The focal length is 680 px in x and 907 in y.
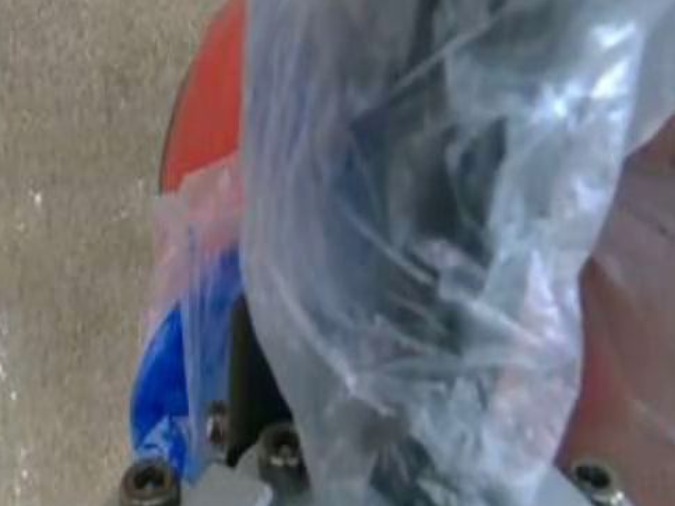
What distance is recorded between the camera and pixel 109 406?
1.387 feet

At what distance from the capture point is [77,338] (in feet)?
1.35

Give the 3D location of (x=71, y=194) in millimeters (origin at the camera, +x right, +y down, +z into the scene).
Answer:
(-166, -27, 411)

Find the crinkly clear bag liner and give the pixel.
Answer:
(424,194)

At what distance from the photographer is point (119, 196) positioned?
0.43 meters

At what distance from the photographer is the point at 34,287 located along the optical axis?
1.312ft

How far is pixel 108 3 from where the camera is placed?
422 millimetres

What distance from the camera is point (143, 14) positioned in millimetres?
434

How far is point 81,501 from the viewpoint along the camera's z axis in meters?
0.41

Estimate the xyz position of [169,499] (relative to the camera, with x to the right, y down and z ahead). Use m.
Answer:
(-0.024, 0.026, 0.094)

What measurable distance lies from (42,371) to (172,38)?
0.18m

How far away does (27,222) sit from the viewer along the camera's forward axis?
39.8 centimetres

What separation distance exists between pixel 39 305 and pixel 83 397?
0.05m
